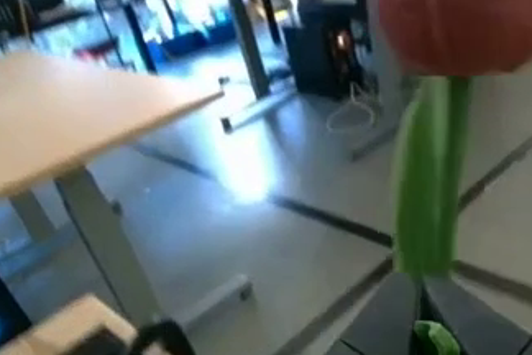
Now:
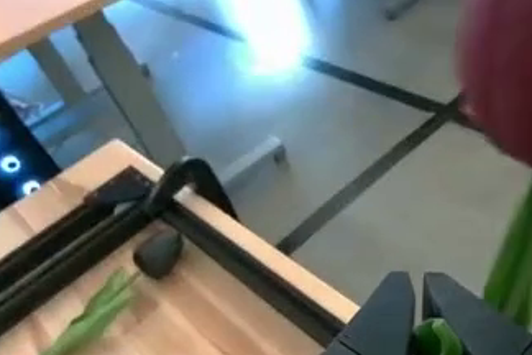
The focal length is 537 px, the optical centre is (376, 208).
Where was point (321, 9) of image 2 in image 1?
[289, 149]
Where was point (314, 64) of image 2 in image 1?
[281, 202]
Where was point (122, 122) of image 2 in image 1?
[89, 262]
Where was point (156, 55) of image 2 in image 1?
[128, 190]
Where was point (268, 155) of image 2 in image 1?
[235, 292]
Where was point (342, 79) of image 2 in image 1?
[308, 216]
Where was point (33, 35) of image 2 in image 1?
[17, 189]
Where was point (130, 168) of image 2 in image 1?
[101, 326]
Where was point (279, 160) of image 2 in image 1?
[246, 296]
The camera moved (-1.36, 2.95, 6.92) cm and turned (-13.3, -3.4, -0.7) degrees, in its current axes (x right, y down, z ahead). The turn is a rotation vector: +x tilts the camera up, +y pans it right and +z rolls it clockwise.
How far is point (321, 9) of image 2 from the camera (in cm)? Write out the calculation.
Match in image 1: (289, 149)
Lens distortion: small
With the camera's turn undone = (289, 149) rotated by (13.3, 3.4, 0.7) degrees = (319, 17)
Shift in y = 17 - 9 = 8 px, too small to triangulate
Depth ≈ 283.3 cm
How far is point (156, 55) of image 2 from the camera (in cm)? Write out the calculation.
Match in image 1: (128, 190)
Lens distortion: small
With the camera's turn undone = (128, 190) rotated by (13.3, 3.4, 0.7) degrees = (159, 61)
Shift in y = 61 - 55 = 6 px, too small to triangulate
Depth ≈ 284.5 cm
